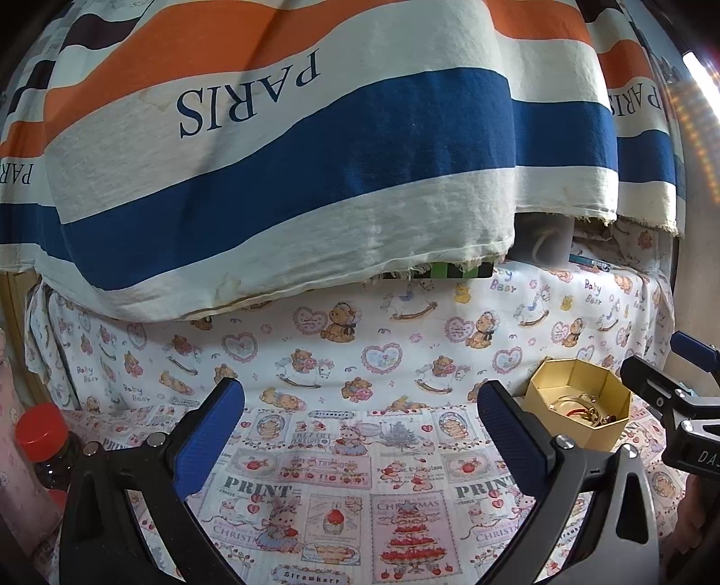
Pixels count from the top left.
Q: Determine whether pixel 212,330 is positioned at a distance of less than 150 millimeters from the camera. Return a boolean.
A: false
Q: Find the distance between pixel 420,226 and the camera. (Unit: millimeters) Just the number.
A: 137
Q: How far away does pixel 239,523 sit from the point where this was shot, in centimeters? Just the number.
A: 13.0
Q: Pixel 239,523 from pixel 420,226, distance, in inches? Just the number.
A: 8.7
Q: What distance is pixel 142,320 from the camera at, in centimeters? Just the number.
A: 18.3
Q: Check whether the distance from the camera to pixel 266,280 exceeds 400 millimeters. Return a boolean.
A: false
